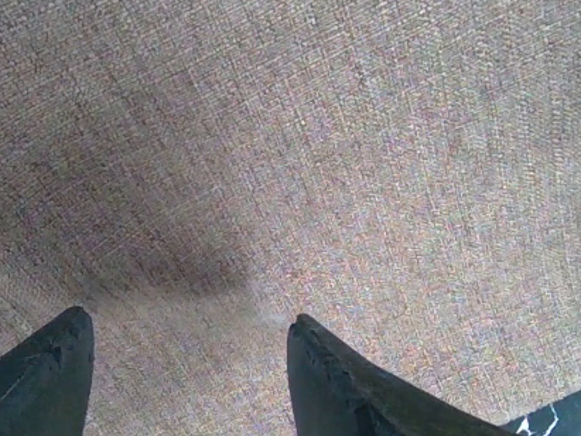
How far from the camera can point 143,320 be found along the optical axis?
172mm

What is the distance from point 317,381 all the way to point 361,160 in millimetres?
71

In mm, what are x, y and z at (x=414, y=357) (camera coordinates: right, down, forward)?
(41, 48, 214)

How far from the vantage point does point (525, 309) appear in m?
0.219

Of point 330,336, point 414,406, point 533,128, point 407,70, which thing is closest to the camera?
point 414,406

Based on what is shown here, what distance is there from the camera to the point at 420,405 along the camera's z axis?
0.293ft

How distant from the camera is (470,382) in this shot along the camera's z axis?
0.225 m

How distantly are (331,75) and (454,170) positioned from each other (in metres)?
0.049

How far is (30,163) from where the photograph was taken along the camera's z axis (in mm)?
136

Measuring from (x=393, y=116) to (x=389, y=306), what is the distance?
0.066 m

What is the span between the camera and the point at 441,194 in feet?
0.590

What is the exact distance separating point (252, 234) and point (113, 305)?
0.142 feet

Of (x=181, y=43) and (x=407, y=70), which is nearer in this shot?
(x=181, y=43)

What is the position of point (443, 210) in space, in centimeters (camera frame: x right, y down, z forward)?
(4.3, -0.2, 18.3)

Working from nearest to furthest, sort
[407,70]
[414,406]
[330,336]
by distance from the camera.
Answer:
[414,406], [330,336], [407,70]

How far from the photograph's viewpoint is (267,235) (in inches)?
6.61

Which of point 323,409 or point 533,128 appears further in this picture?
point 533,128

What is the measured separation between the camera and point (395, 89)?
0.512ft

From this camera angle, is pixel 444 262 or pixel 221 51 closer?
pixel 221 51

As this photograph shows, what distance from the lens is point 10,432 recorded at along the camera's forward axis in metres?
0.078

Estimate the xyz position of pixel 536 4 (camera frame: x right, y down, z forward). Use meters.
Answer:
(0.057, -0.050, 0.155)

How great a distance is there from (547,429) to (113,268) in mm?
210

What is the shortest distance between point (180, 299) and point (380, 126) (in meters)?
0.071
